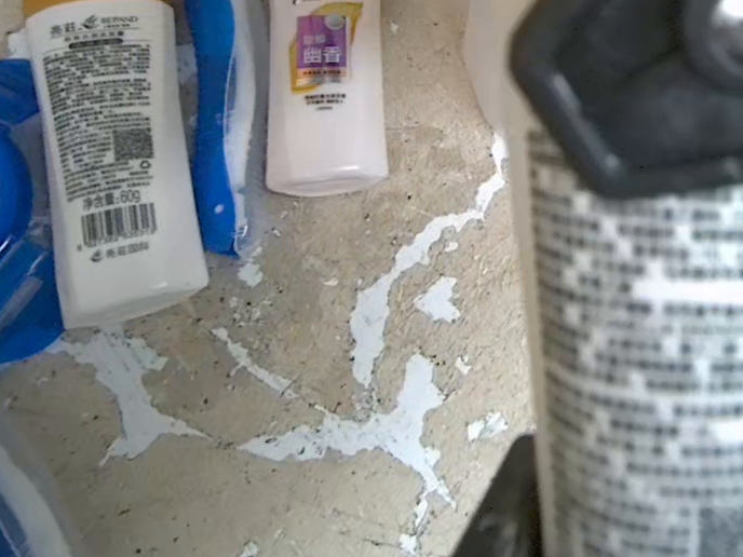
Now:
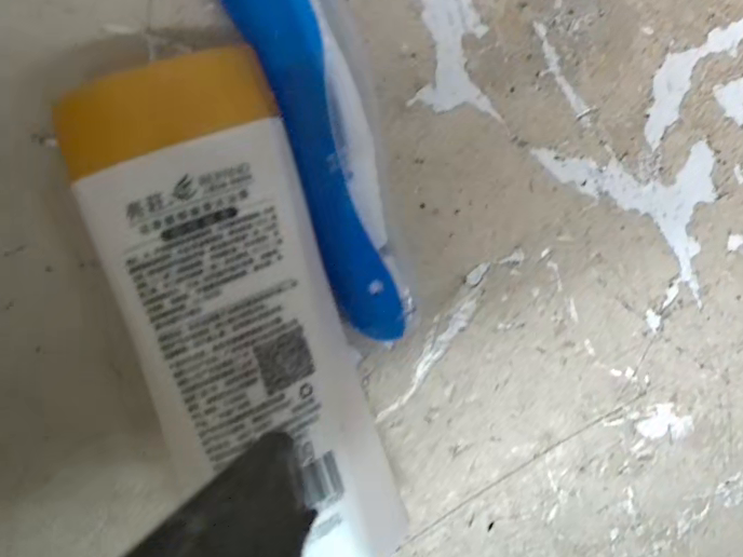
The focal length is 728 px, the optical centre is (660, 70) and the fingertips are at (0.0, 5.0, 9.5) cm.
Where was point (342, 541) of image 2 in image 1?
out of view
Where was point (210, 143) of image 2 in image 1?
out of view
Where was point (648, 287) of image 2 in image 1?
[395, 514]
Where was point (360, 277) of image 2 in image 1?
out of view
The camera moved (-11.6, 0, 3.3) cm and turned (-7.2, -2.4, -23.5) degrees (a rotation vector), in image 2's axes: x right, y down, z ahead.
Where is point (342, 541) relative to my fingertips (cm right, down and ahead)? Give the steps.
Match in image 1: out of view, so can't triangulate
Depth ≈ 16.2 cm
Right of the camera ≈ -7.1 cm
Down from the camera ≈ 9.8 cm
Offset = (right, down, depth) − fingertips = (-7.1, 9.8, 16.2) − (0.0, 5.0, 9.5) = (-7.1, 4.8, 6.7) cm
Would the fingertips close on that exact spot? no
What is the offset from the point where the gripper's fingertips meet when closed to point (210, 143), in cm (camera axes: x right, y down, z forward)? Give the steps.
Match in image 1: out of view, so can't triangulate
Depth ≈ 16.4 cm
Right of the camera = (x − centre x) × depth ÷ focal length = (210 − 660) × 16.4 ÷ 728 = -10.1 cm
Down from the camera = (y − centre y) × depth ÷ focal length = (143 − 70) × 16.4 ÷ 728 = 1.6 cm
Offset = (right, down, depth) − fingertips = (-10.1, 1.6, 16.4) − (0.0, 5.0, 9.5) = (-10.1, -3.4, 6.9) cm
Would the fingertips close on that exact spot? no
